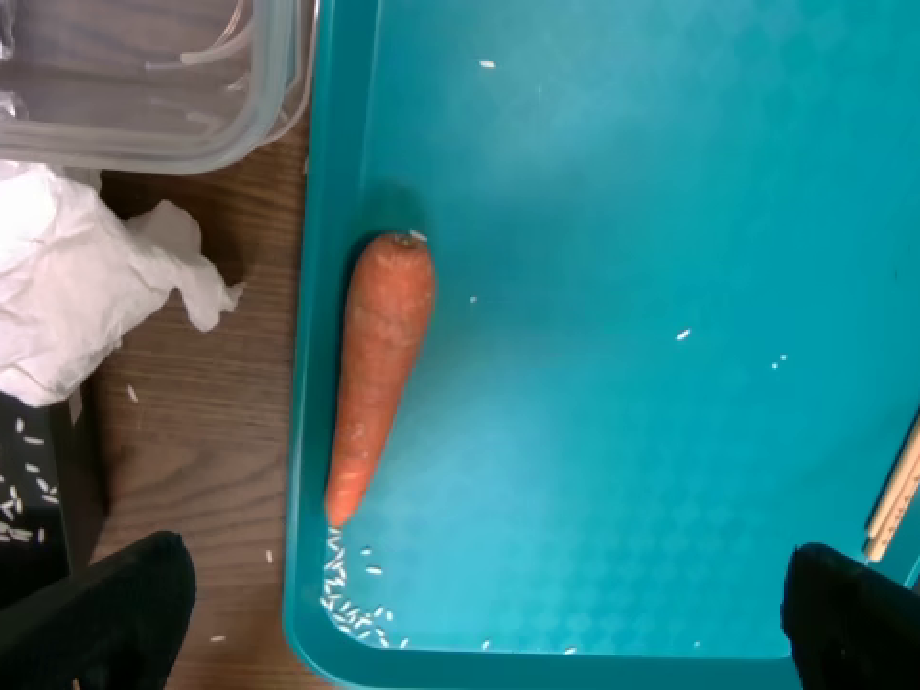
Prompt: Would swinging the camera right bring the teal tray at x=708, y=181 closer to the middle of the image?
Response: yes

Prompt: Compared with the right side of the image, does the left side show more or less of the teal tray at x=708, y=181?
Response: less

